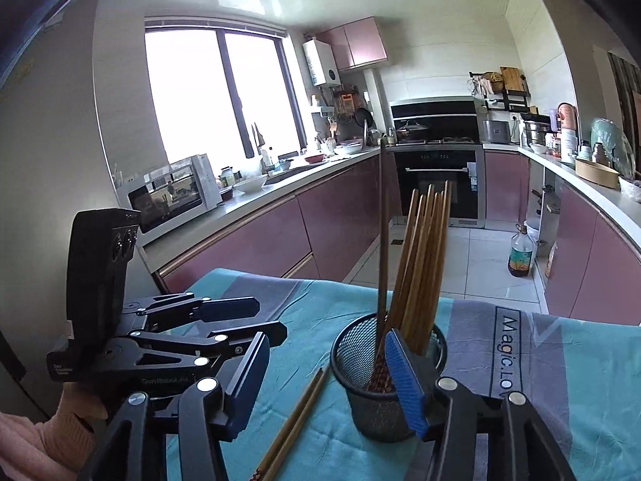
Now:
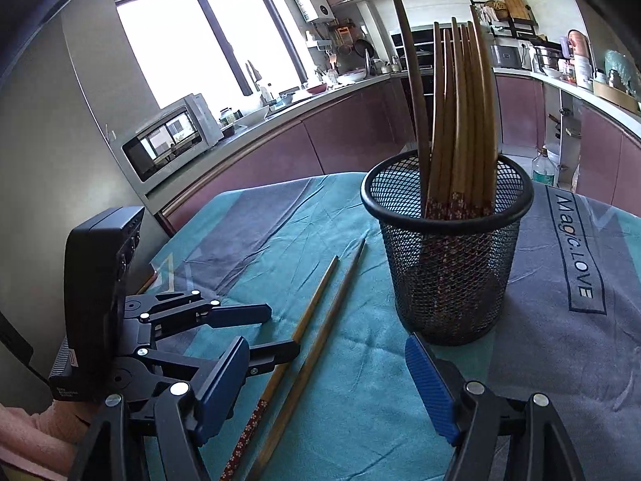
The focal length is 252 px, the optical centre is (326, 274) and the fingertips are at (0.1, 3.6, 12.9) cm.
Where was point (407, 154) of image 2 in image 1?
[370, 316]
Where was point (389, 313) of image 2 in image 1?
[347, 415]
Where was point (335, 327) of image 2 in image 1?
[307, 421]
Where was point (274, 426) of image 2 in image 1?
out of view
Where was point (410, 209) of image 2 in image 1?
[366, 352]
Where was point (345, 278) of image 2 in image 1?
[317, 386]
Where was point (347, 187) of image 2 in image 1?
[327, 298]
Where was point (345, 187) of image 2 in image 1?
[326, 297]
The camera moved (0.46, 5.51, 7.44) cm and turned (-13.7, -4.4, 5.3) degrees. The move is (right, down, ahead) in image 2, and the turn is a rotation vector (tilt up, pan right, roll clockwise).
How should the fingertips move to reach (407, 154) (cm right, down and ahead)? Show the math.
Same point in image 1: (370, 316)
Lens distortion: too large to triangulate
Depth ~ 13.7 cm
Right of the camera ~ 5.1 cm
Down from the camera ~ -7.4 cm
From the fingertips = (right, down, depth) - fingertips = (5.1, -7.4, 13.7) - (0.1, 3.6, 12.9) = (5.0, -11.0, 0.8) cm
Would the fingertips close on that exact spot? no
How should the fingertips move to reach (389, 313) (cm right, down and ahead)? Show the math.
Same point in image 1: (347, 415)
Lens distortion: too large to triangulate
Depth ~ 17.6 cm
Right of the camera ~ 4.6 cm
Down from the camera ~ 2.8 cm
From the fingertips = (right, down, depth) - fingertips = (4.6, 2.8, 17.6) - (0.1, 3.6, 12.9) = (4.5, -0.8, 4.7) cm
Would the fingertips close on that exact spot? no
